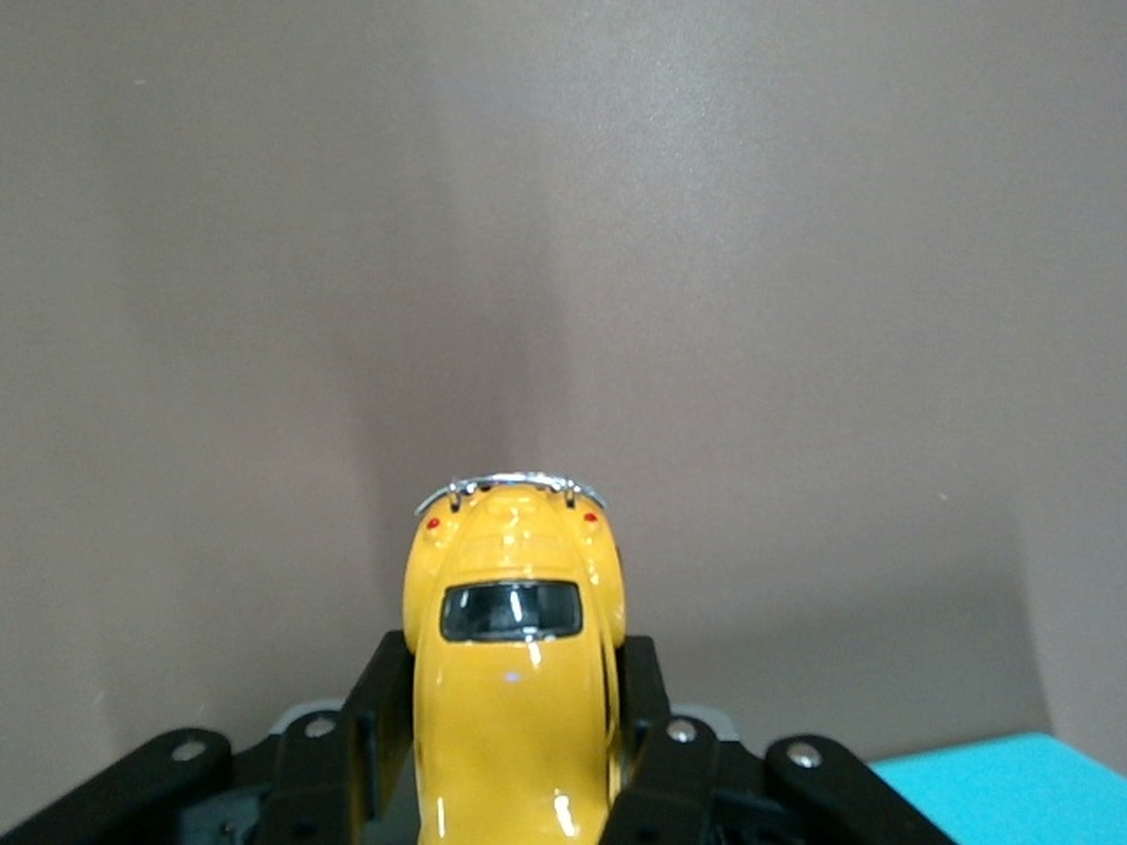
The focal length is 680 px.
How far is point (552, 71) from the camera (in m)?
0.23
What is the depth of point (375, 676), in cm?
13.6
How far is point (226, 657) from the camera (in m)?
0.24
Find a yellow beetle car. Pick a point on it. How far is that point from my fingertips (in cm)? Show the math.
Where the fingertips would meet: pixel (522, 673), depth: about 16.4 cm
Yellow beetle car: pixel (515, 599), depth: about 12.9 cm
Forward = object depth - fingertip depth = 12.9 - 16.4 = -3.5 cm
Right of the fingertips: about 0.1 cm
Down from the fingertips: about -2.7 cm
Straight-line distance = sqrt(forward^2 + right^2 + down^2) = sqrt((-3.5)^2 + 0.1^2 + (-2.7)^2) = 4.4 cm
